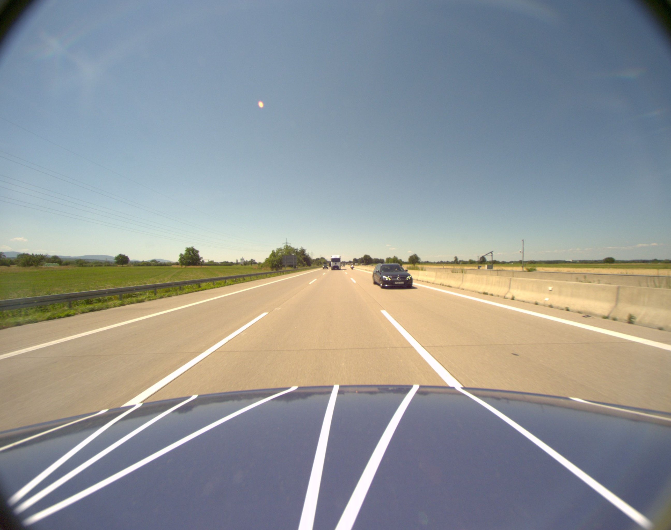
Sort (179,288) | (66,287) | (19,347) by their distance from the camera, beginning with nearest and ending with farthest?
1. (19,347)
2. (179,288)
3. (66,287)

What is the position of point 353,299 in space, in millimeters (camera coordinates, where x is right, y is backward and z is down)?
(757, -10926, 1451)

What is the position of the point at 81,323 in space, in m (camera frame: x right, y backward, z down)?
(-8.21, -7.57, 1.79)

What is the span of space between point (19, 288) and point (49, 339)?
117ft

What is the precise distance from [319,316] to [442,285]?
1018 centimetres

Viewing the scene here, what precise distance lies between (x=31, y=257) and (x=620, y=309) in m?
130

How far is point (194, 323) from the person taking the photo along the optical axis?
23.2 feet

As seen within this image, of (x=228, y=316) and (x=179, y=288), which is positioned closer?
(x=228, y=316)

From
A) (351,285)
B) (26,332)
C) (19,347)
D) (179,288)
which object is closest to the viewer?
(19,347)

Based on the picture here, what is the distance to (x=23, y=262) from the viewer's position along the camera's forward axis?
77.3 metres

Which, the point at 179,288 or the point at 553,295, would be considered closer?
the point at 553,295

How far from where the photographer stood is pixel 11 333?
6547 millimetres

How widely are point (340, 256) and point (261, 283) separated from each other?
4770 centimetres

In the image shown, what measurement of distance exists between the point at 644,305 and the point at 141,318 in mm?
13808

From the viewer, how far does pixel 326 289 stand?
595 inches

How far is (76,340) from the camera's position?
18.7 ft

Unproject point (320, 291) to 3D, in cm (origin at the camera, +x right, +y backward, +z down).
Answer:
(-100, -1448, 144)

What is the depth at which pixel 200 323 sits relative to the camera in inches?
276

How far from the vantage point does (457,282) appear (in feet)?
43.6

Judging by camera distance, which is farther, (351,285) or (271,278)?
(271,278)

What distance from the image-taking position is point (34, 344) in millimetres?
5558

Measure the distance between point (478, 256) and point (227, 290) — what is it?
171 ft

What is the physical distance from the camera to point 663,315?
4.84m
